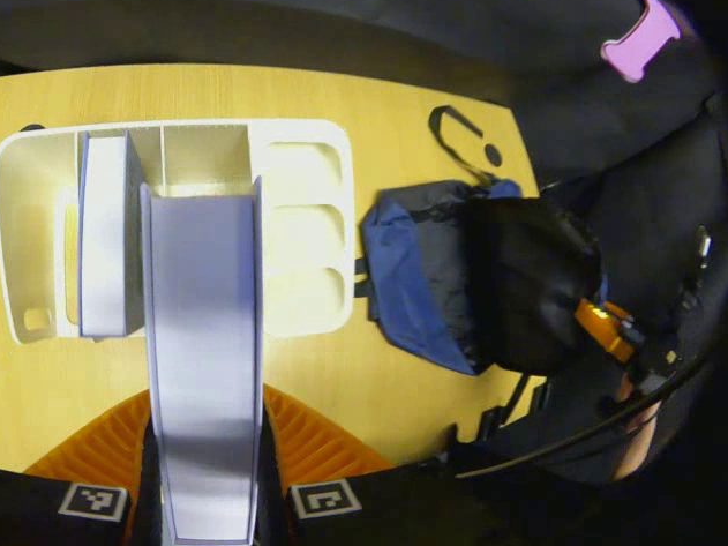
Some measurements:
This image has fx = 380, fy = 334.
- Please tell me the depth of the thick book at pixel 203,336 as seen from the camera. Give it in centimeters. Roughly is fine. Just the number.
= 10
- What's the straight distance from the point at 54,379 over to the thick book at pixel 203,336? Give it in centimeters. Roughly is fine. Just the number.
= 44
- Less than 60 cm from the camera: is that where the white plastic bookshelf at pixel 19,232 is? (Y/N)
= Y.
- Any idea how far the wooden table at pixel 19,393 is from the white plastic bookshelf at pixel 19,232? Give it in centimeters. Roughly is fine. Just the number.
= 28
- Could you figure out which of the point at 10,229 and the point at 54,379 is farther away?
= point at 54,379
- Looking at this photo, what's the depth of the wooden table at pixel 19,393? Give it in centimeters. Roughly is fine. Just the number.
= 31
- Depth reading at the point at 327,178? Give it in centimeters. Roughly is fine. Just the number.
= 36
